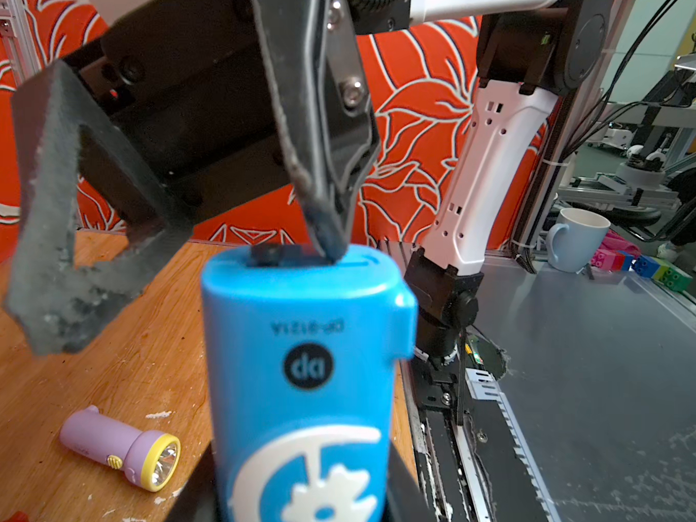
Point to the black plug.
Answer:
[271, 253]

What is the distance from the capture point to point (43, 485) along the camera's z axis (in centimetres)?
30.4

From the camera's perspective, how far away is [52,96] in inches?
3.18

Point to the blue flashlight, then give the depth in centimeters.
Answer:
(303, 380), 5.8 centimeters

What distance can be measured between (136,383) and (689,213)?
153.7cm

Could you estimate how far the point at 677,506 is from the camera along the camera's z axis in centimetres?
39.5

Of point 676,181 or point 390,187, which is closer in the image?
point 390,187

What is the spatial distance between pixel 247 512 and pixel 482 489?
1.294ft

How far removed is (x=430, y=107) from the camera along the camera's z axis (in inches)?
26.55

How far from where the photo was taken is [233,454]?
0.061 meters

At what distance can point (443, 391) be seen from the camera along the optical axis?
46.6cm

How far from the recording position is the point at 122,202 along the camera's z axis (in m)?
0.112

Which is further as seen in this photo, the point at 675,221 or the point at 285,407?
the point at 675,221

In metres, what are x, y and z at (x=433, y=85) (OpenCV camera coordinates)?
(0.152, -0.302, 0.656)

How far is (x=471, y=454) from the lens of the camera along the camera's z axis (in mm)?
409

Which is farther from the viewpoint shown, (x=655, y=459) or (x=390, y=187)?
(x=390, y=187)

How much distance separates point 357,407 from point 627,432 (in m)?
0.540

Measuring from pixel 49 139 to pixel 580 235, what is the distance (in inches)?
32.40

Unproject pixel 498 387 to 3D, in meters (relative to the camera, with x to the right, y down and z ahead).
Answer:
(0.194, 0.156, 0.494)
